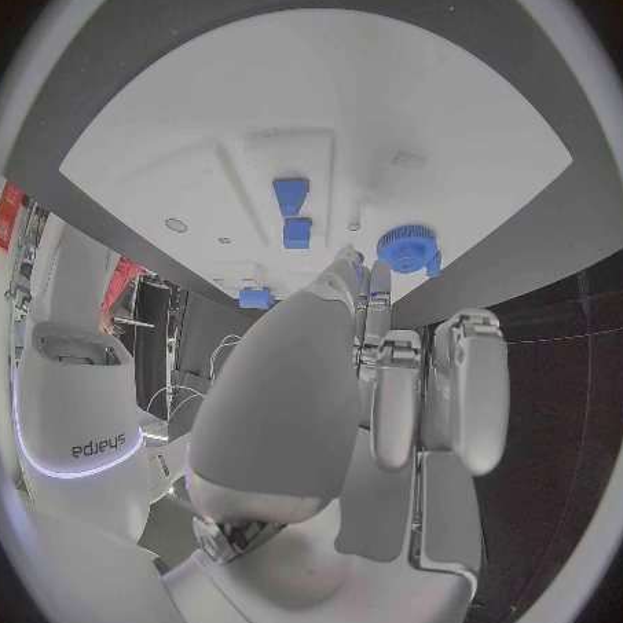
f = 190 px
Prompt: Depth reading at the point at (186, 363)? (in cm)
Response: 126.8 cm.

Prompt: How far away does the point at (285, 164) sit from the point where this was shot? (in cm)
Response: 10.1 cm.

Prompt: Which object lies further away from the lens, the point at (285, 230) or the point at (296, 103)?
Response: The point at (285, 230).

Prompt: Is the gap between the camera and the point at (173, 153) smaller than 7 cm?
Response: No.

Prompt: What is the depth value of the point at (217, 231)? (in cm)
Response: 16.7 cm.

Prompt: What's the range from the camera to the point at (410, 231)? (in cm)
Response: 15.0 cm.

